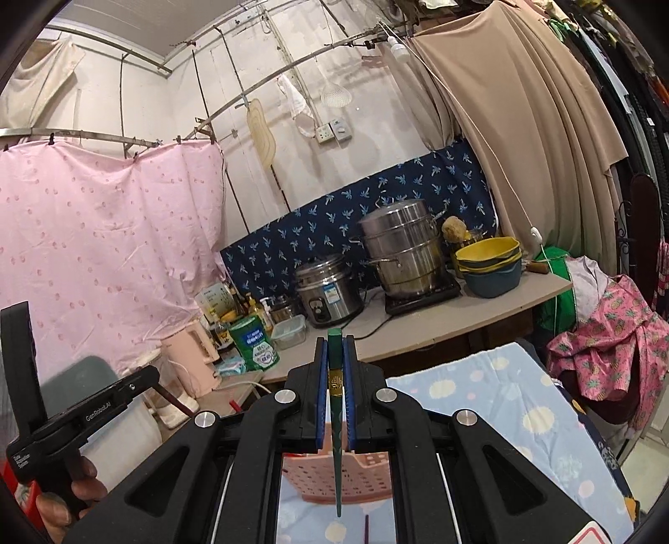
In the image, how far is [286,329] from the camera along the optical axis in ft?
3.331

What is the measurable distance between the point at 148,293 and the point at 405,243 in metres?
0.991

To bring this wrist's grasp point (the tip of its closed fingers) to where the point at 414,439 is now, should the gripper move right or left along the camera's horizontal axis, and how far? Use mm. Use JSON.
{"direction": "right", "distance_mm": 19}

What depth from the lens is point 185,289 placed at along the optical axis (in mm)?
1107

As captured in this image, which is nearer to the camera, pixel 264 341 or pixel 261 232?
pixel 264 341

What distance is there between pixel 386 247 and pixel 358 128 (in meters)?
0.756

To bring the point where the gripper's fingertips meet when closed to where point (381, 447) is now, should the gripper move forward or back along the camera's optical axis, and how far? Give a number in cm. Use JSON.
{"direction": "back", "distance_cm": 6.5}

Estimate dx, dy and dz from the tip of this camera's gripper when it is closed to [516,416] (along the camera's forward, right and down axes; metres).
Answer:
(0.193, 0.310, 0.196)

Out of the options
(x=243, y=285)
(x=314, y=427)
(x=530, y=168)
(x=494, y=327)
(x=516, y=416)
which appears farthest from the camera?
(x=243, y=285)

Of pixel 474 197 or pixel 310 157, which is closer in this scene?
pixel 474 197

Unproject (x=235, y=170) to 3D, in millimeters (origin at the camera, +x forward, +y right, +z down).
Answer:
(1338, -588, -645)

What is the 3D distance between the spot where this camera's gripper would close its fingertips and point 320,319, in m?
0.914

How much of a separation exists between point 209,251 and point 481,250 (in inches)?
49.83

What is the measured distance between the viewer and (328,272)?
3.347 feet

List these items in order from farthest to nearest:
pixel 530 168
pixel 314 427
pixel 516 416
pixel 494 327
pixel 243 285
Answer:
pixel 243 285 → pixel 530 168 → pixel 494 327 → pixel 516 416 → pixel 314 427

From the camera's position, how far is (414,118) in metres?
1.095

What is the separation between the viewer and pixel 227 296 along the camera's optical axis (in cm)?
134.8

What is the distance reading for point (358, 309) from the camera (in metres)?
1.080

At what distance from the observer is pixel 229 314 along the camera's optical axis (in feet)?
4.065

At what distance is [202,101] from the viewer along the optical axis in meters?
1.240

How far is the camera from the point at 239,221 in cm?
141.4

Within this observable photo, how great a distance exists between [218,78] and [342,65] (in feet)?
2.734

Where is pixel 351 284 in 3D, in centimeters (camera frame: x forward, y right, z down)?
(106.7, 6.1, 1.4)

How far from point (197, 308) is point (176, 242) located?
34.7 centimetres

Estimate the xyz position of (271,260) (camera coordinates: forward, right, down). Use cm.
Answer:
(134.0, -34.4, -11.3)

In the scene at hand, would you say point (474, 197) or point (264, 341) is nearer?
point (264, 341)

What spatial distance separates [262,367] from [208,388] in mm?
214
